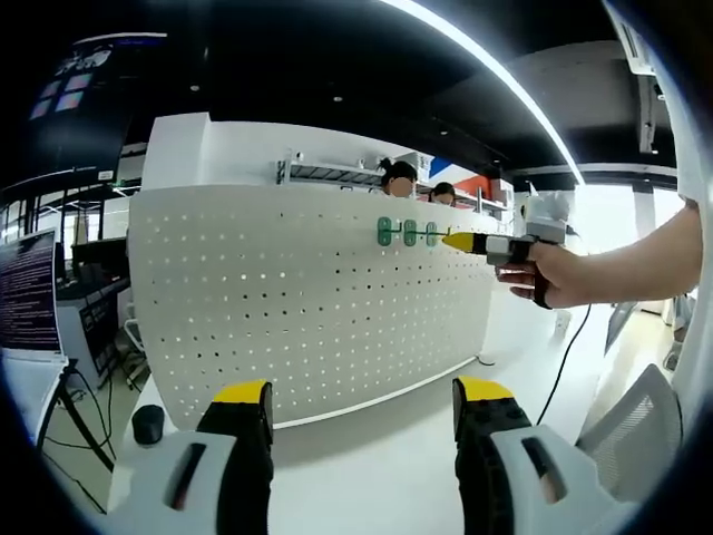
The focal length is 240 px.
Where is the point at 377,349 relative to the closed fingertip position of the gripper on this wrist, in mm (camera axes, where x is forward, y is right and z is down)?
(260, 31, 80)

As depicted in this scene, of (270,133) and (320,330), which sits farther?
(270,133)

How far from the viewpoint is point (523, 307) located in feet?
3.256

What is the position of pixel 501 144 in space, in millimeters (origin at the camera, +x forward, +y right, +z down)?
(3051, 2420, -2187)

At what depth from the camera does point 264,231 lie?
0.275 m

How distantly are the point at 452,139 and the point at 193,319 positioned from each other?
3.951m

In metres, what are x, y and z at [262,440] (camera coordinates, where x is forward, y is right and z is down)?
(0.065, -0.036, 0.062)

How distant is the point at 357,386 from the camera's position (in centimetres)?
37.7

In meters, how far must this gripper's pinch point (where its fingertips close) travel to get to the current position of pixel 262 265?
0.205

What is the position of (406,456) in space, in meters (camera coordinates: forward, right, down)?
(0.264, 0.068, 0.271)

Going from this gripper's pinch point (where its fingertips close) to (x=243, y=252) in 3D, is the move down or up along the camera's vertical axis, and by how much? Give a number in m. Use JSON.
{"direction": "up", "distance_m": 0.075}

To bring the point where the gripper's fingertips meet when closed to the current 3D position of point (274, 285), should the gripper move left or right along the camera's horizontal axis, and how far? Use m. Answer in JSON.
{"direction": "left", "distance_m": 0.108}

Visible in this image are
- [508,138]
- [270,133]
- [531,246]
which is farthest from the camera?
[508,138]

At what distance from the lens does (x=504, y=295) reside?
1.239 meters

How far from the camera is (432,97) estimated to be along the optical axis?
2.178m

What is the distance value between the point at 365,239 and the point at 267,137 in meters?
2.829

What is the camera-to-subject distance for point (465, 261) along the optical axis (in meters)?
0.466

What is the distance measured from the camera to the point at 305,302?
31.4cm

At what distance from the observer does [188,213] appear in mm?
224

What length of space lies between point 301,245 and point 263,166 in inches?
105.82

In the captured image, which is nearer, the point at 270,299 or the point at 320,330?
the point at 270,299

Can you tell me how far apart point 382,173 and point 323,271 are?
102.40 inches

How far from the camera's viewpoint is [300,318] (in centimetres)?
31.3

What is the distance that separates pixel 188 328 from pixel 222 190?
0.180 metres

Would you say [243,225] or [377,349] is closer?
[243,225]

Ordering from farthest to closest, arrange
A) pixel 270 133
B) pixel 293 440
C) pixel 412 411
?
pixel 270 133
pixel 412 411
pixel 293 440

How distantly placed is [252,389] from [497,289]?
1669 mm
